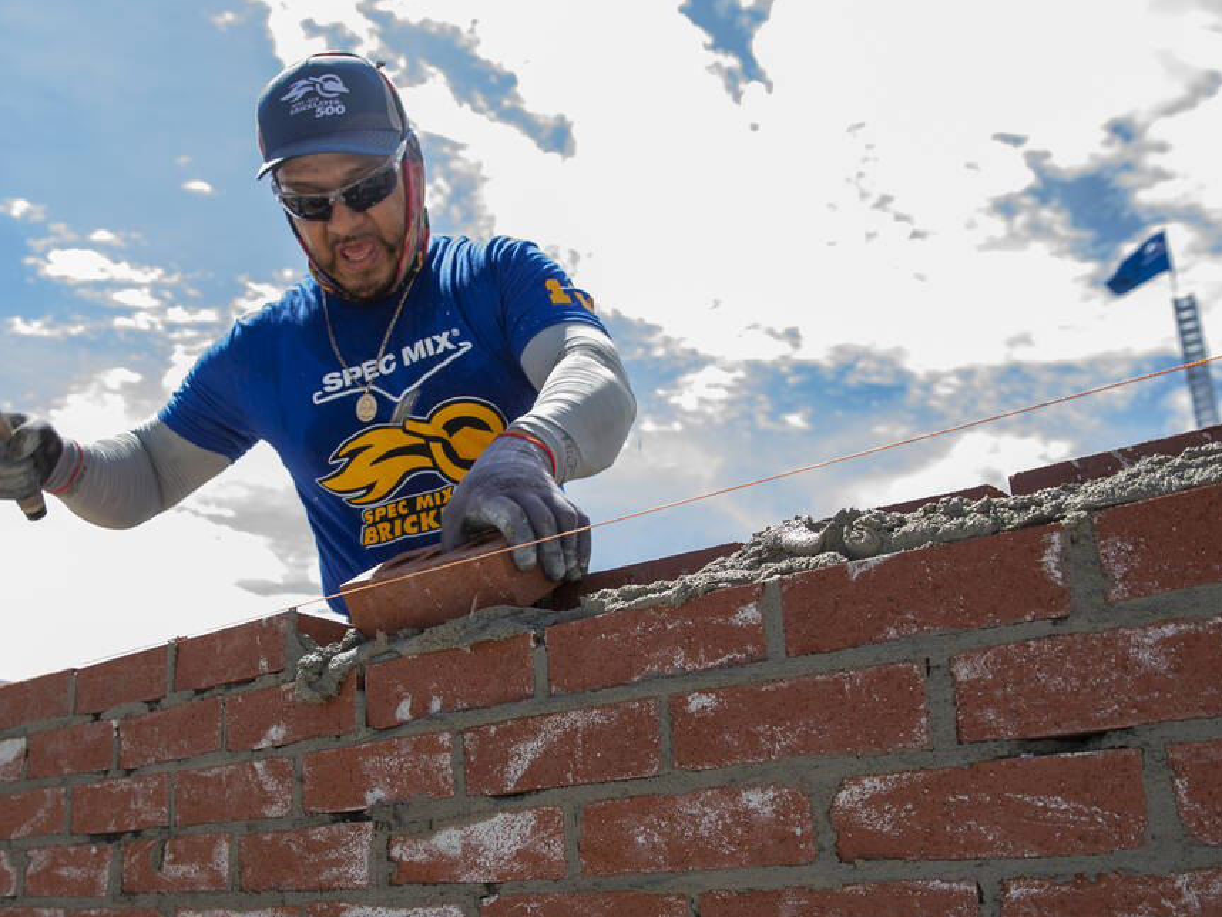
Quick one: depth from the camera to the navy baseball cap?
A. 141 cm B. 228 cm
A
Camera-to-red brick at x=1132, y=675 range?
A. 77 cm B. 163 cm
A
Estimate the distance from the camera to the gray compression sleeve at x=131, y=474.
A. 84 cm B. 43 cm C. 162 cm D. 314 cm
C
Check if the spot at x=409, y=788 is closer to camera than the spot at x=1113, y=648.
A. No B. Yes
A
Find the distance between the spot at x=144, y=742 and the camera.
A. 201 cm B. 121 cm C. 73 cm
B
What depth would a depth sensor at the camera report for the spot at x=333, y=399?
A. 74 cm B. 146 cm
B
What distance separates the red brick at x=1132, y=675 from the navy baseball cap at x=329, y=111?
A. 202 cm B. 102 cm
B
